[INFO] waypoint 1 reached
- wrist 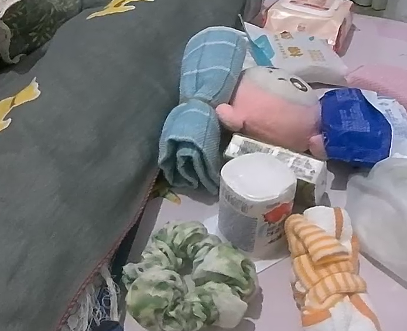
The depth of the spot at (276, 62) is 47 centimetres.
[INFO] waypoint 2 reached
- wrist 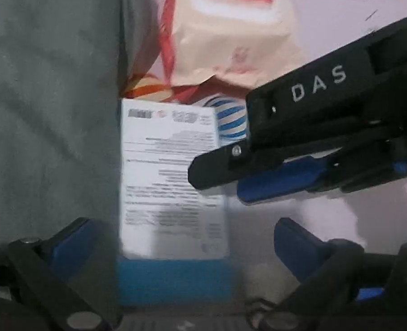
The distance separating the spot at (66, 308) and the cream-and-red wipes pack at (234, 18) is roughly 22 centimetres.
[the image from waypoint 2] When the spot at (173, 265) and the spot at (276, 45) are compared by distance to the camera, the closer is the spot at (173, 265).
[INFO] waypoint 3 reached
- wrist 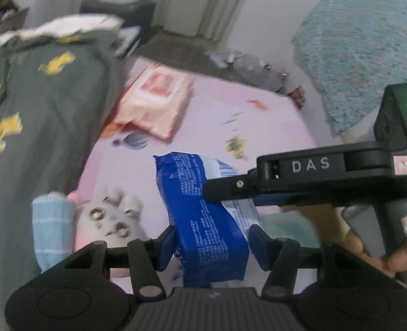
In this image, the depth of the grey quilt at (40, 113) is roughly 22 centimetres.
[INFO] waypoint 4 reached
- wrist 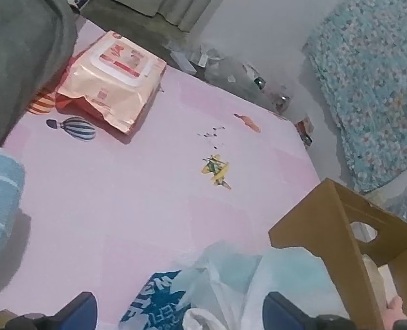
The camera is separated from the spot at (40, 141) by 36 centimetres.
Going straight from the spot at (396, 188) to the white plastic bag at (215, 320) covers 118 centimetres.
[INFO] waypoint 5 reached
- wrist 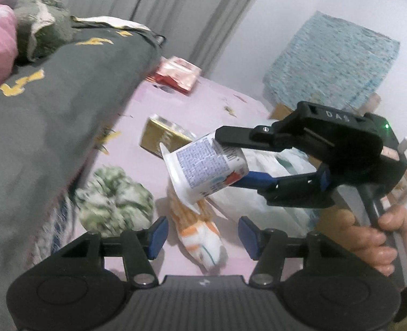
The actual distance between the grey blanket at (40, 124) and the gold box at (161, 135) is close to 16 centimetres.
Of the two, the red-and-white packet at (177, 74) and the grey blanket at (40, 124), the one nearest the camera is the grey blanket.
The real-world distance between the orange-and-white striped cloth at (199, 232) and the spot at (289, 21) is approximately 231 centimetres.
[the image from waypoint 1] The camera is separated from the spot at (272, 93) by 36 centimetres.
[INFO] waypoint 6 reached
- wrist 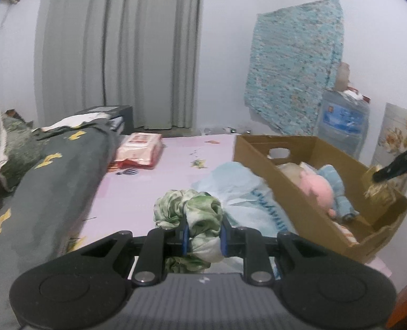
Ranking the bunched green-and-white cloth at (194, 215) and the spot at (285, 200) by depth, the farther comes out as the spot at (285, 200).
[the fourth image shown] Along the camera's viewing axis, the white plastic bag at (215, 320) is 25 centimetres out.
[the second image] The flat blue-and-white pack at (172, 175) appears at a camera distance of 21 centimetres.
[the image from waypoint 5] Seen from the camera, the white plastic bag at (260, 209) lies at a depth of 26 centimetres.
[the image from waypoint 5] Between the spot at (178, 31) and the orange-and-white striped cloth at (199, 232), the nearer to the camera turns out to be the orange-and-white striped cloth at (199, 232).
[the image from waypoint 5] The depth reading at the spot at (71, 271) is 5 centimetres.
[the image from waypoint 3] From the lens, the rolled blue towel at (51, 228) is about 16 centimetres away.
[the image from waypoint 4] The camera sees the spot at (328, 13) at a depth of 189 centimetres.
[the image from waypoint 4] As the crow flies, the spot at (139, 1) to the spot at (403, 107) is 162 centimetres.
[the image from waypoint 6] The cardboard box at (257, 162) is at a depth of 39 centimetres.
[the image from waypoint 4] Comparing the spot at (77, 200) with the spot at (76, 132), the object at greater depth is the spot at (76, 132).
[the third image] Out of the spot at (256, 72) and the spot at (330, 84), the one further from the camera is the spot at (256, 72).
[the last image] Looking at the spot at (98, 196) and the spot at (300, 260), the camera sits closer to the spot at (300, 260).
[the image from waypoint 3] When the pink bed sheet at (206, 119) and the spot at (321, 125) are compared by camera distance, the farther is the spot at (321, 125).
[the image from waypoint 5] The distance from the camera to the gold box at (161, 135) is 28 centimetres.
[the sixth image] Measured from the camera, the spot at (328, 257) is 6 centimetres away.
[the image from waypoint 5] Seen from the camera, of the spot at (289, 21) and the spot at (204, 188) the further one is the spot at (289, 21).
